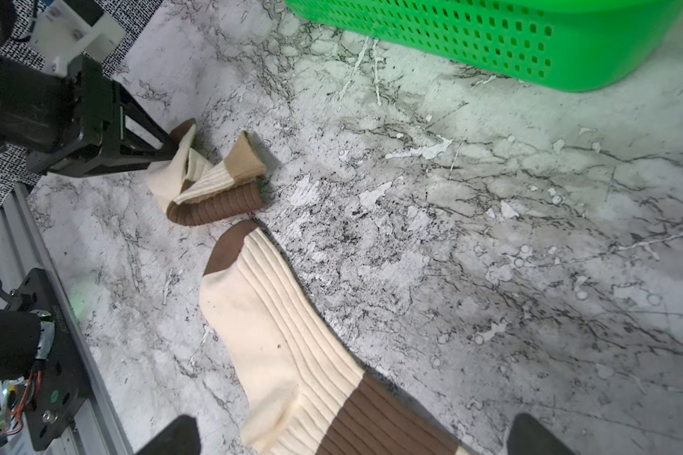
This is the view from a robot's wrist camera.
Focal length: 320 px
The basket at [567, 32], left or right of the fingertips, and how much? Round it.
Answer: right by 0.10 meters
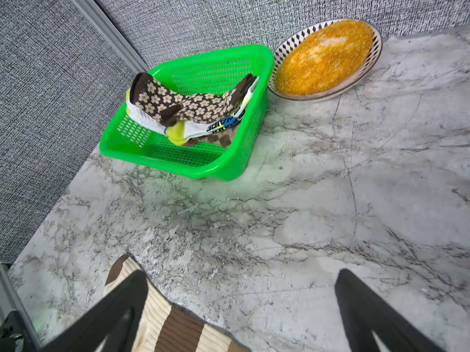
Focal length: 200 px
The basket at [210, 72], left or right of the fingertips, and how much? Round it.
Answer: left by 0.07 meters
